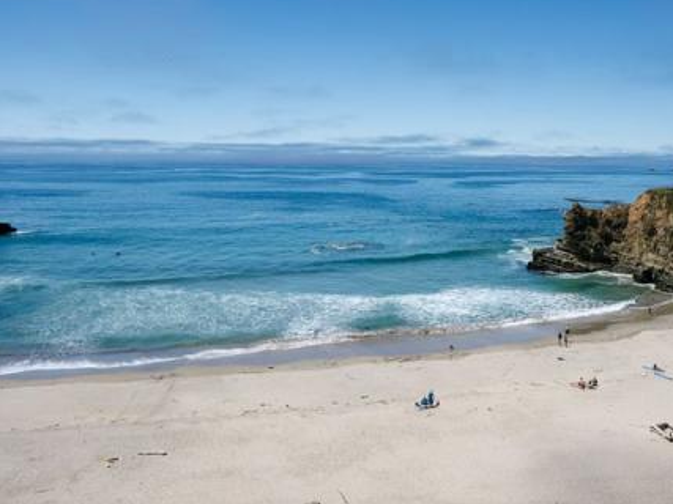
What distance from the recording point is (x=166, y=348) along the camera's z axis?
30026mm

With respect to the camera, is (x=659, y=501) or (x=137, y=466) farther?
(x=137, y=466)

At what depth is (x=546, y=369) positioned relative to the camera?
24.7m

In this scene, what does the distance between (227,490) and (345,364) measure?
11046 millimetres

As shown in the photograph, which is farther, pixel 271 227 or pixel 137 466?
pixel 271 227

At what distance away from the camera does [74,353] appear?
29602mm

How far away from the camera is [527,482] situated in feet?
50.2

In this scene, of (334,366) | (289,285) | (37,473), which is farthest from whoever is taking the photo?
(289,285)

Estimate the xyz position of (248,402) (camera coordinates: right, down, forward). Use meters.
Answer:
(-2.73, 4.92, 22.50)

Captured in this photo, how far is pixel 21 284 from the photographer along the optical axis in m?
43.7

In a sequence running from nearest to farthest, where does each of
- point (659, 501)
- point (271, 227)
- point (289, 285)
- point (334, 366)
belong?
point (659, 501)
point (334, 366)
point (289, 285)
point (271, 227)

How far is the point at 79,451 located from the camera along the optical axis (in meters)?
18.5

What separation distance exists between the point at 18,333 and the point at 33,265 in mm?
18977

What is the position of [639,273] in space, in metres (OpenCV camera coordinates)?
(21.53, 1.56, 43.57)

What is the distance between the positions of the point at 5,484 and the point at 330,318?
1934 centimetres

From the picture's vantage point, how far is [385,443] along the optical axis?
18.1 m

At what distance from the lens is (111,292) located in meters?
41.2

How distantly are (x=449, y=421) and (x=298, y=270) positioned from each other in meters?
28.8

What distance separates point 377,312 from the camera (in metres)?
35.7

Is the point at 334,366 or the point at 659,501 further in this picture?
the point at 334,366

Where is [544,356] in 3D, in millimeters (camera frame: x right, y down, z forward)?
(8721, 4342, 26282)

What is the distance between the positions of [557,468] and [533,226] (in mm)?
60521

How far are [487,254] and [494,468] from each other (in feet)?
126
